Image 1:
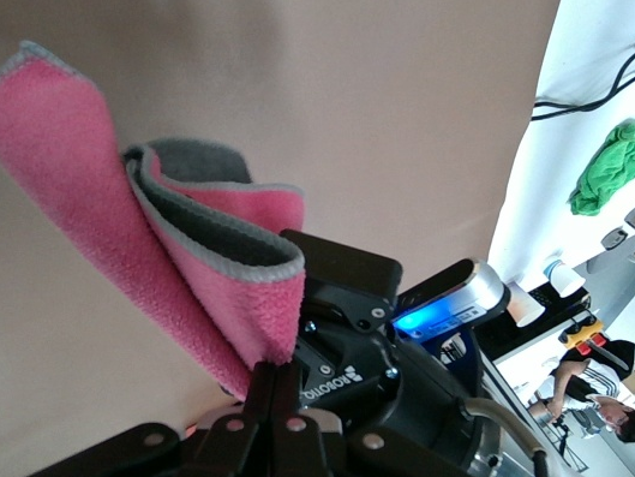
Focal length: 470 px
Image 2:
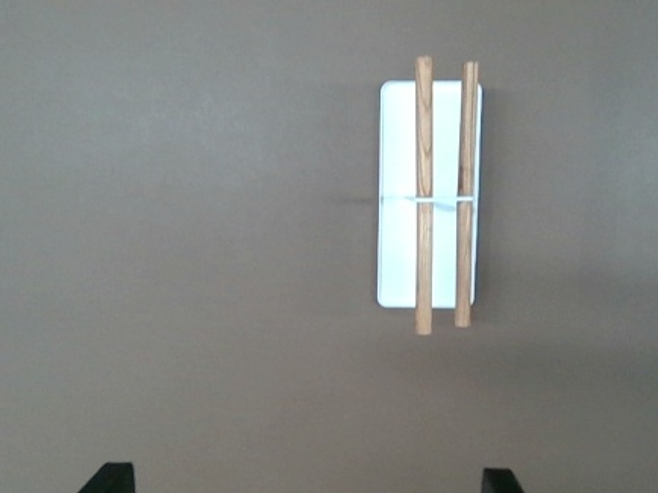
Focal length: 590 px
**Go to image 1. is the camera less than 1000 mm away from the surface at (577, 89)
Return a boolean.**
true

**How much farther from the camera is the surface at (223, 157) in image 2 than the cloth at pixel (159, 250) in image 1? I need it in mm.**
485

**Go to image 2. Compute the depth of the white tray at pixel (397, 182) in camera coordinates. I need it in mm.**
622

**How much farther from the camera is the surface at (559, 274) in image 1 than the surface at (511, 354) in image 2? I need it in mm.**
497

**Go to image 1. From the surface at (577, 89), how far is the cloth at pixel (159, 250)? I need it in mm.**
674

